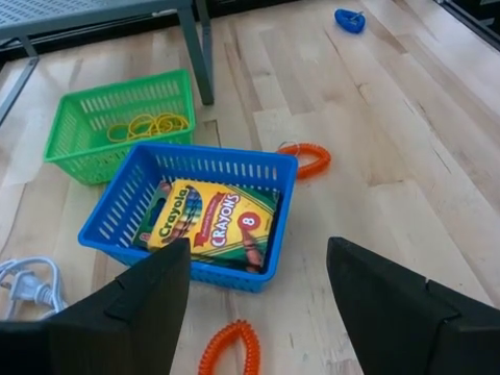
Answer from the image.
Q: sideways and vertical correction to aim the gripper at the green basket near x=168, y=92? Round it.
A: left 3 inches / up 1 inch
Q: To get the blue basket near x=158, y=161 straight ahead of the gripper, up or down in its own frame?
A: down
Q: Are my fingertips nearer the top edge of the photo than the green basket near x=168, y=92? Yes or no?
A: no
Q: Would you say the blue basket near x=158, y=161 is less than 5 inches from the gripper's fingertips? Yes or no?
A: no
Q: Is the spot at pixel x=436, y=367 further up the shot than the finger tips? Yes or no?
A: no
